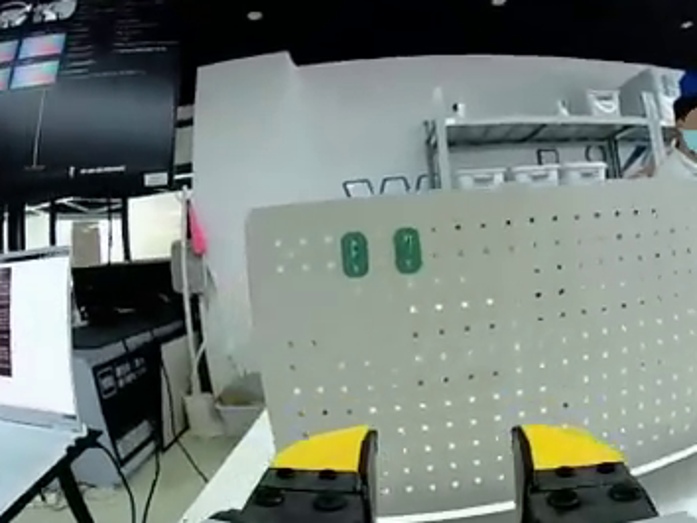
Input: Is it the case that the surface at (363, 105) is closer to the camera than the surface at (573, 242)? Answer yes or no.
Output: no
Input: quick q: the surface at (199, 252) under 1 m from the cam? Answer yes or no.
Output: no
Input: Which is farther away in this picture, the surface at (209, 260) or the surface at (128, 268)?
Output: surface at (128, 268)
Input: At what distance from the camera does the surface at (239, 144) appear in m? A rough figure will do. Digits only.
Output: 2.9
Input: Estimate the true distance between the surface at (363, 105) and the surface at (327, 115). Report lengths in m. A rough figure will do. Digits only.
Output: 0.3
